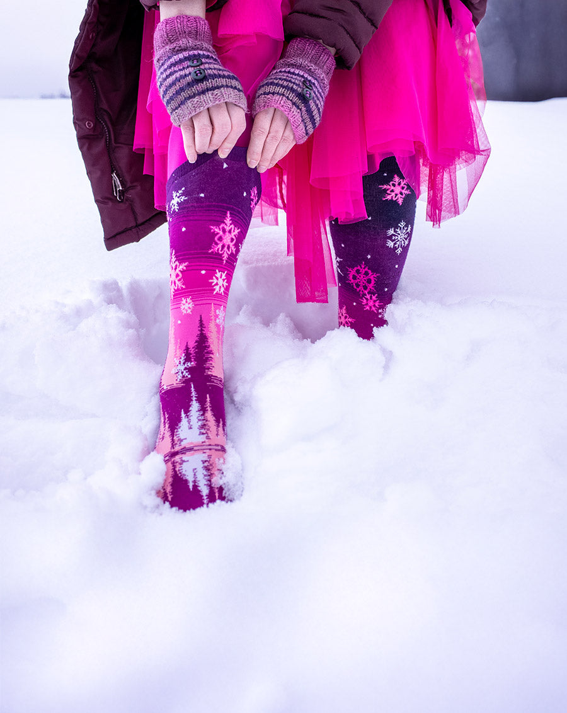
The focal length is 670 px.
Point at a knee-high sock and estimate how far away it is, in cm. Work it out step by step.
Location: (201, 319)
Opposite edges: (184, 507), (215, 153)
Span in pixels = √((215 - 184)² + (507 - 153)²) = 355 px
Actual span ≈ 42.8 cm
Depth = focal length · actual span / span in pixels = 670 · 42.8 / 355 = 80.8 cm
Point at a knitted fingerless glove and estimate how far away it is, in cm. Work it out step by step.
Location: (190, 69)
Opposite edges: (167, 17), (209, 106)
Span in pixels = √((209 - 167)² + (106 - 17)²) = 98 px
Actual span ≈ 11.0 cm
Depth = focal length · actual span / span in pixels = 670 · 11.0 / 98 = 75.2 cm
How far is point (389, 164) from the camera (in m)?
0.94
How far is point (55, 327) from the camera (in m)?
0.96
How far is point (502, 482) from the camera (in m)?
0.69
